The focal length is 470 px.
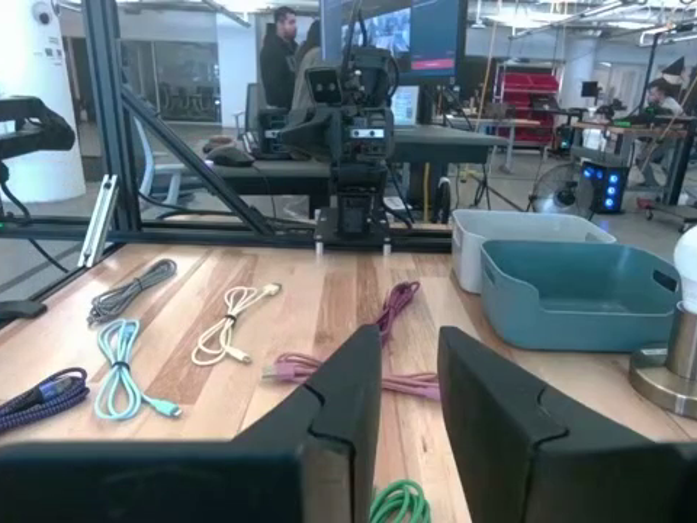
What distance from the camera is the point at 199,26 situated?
170.96 inches

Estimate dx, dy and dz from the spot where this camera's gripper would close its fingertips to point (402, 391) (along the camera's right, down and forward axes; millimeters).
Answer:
(32, 92, 293)

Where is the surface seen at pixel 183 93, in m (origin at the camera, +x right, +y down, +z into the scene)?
(-1.548, -1.579, 4.511)

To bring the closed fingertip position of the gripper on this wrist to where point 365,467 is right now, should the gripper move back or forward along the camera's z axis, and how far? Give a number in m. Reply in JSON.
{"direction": "back", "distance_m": 0.038}

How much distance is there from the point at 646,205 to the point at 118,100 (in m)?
4.861

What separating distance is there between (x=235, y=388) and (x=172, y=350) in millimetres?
95

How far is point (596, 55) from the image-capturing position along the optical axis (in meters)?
4.540

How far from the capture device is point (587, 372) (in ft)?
1.442

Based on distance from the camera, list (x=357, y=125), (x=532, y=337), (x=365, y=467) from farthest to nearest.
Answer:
1. (x=357, y=125)
2. (x=532, y=337)
3. (x=365, y=467)

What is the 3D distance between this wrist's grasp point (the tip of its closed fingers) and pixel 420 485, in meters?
0.239

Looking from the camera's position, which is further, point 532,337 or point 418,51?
point 418,51

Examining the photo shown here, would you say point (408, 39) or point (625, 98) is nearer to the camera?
point (408, 39)

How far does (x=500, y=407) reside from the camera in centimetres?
6.8

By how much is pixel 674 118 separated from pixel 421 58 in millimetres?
3632

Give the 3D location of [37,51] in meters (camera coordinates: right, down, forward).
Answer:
(-2.182, -1.472, 3.386)

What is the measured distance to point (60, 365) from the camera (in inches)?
16.92

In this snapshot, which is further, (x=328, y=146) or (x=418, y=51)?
(x=418, y=51)

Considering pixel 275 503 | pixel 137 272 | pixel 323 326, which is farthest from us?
pixel 137 272

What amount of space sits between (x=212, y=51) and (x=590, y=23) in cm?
360.1

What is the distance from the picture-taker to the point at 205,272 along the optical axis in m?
0.650

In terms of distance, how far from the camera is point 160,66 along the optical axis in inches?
173.78

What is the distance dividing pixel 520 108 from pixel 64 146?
4.492m

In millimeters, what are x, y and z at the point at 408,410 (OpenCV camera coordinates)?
(49, 121, 382)

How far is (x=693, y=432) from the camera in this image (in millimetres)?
361

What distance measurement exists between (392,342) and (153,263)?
379mm

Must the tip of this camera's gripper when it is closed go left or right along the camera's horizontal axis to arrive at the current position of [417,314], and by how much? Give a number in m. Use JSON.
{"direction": "right", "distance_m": 0.066}

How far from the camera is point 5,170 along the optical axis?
77.2cm
